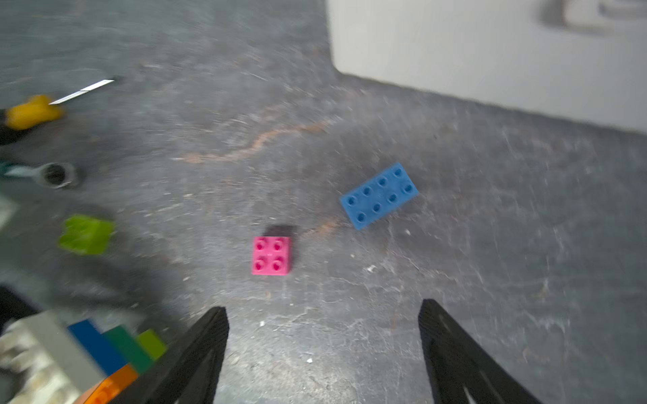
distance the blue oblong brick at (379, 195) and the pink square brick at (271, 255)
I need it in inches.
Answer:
approx. 4.3 in
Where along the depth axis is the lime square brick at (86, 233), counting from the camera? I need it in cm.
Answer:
approx. 22.7 cm
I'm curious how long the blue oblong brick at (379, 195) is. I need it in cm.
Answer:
approx. 6.5 cm
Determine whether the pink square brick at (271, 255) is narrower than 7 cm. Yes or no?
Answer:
yes
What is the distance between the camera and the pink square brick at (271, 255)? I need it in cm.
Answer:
approx. 20.4 cm
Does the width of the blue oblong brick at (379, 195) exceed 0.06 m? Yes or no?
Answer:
no
